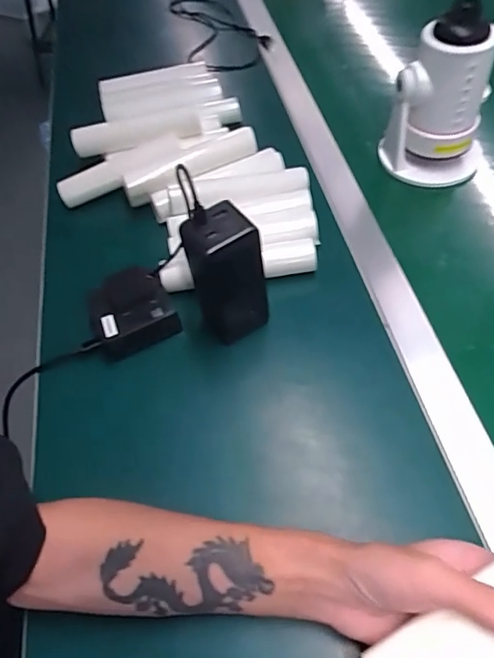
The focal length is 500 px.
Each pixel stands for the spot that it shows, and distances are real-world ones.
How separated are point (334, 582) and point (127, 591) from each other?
0.138 meters

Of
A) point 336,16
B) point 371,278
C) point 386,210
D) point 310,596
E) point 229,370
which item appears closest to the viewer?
point 310,596

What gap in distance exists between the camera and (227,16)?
2.885 feet

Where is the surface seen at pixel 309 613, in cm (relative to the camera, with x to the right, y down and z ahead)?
(4.0, 18.5, 32.4)

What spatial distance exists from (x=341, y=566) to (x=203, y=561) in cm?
9.1

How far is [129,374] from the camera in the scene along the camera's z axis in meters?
0.498

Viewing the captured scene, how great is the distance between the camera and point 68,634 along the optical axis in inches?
13.83

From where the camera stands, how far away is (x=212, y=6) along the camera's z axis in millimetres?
907

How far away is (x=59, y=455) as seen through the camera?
51.2 cm

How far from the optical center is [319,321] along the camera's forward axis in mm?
510

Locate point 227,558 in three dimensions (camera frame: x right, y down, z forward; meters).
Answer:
(-0.013, 0.153, 0.334)

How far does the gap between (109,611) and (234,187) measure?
0.439 m

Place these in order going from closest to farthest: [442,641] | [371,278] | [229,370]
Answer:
[442,641] < [229,370] < [371,278]

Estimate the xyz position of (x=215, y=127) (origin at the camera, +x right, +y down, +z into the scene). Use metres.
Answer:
(-0.042, -0.268, 0.666)

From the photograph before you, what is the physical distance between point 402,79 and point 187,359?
38.0cm

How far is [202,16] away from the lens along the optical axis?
0.946 meters

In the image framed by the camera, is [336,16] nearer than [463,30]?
No

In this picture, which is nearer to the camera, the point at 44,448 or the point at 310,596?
the point at 310,596

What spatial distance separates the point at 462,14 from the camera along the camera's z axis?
1.641 ft

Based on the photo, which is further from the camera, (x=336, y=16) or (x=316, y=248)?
(x=336, y=16)

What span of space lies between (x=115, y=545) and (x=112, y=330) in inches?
8.03

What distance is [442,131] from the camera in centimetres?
57.6
